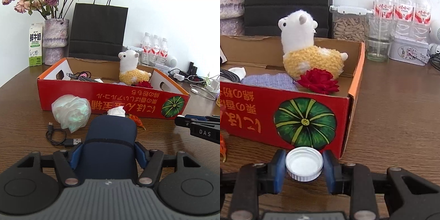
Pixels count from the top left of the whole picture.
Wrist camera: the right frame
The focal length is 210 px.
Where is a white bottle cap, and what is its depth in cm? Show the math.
Position in the image: (303, 163)
Edges: (304, 147), (304, 182)
Apparent size = 182 - 147 = 35 px
Real size: about 2.2 cm
Depth = focal length * real size / apparent size = 210 * 2.2 / 35 = 13.2 cm
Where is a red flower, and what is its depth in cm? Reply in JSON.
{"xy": [318, 85], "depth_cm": 30.2}
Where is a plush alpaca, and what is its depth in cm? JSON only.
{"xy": [307, 54], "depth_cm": 34.2}
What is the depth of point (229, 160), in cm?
20.0
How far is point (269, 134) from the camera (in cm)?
21.2
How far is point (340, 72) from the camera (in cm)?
35.4
